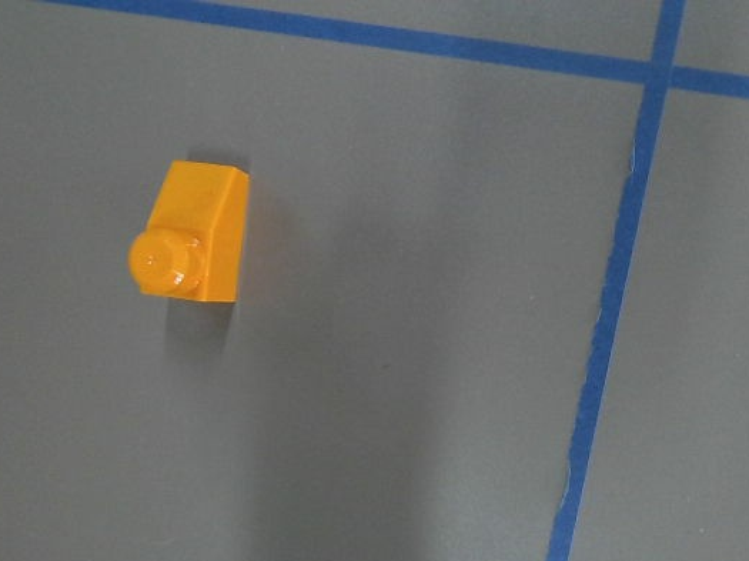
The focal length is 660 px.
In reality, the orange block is 45 mm wide.
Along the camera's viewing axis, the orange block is 278 mm out.
